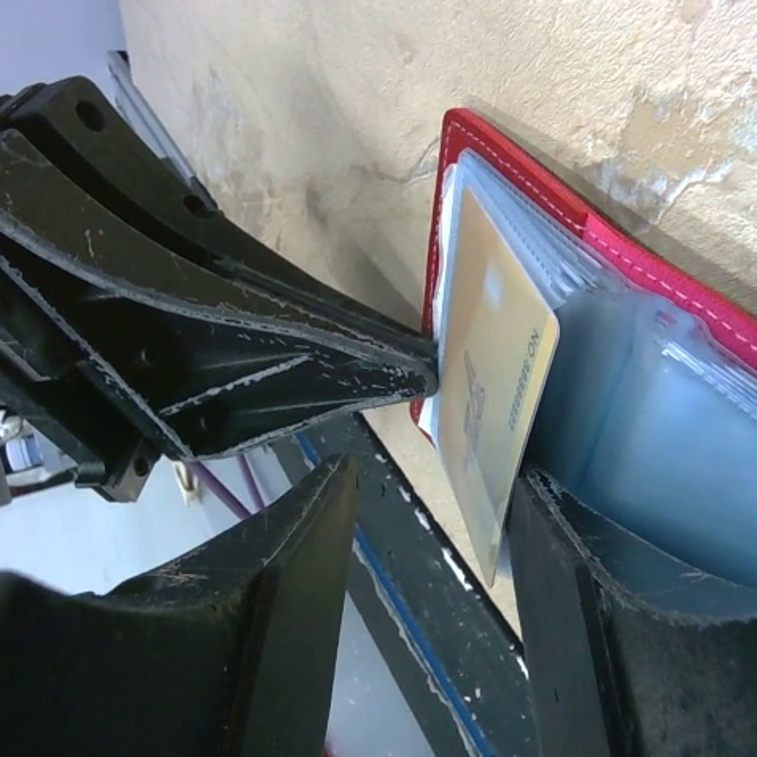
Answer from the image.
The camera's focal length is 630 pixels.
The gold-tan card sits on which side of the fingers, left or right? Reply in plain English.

My answer: right.

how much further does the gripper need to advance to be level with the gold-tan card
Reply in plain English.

About 0.6 cm along the axis.

